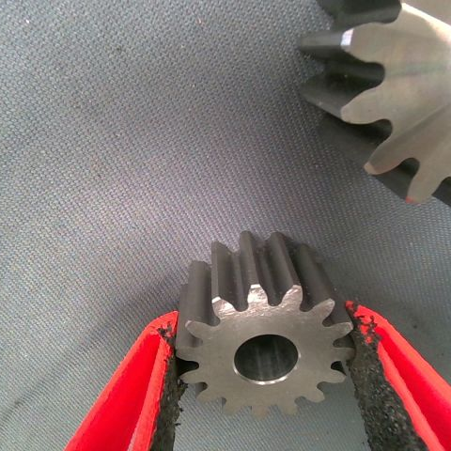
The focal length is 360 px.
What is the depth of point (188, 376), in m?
0.081
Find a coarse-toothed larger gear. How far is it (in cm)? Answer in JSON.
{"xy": [261, 323], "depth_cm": 7.5}
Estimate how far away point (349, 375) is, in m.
0.117
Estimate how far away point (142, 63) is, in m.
0.077
